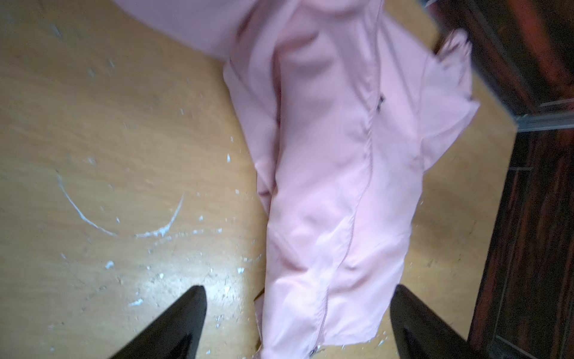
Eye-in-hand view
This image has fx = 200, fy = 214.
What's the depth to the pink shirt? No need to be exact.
about 20 cm

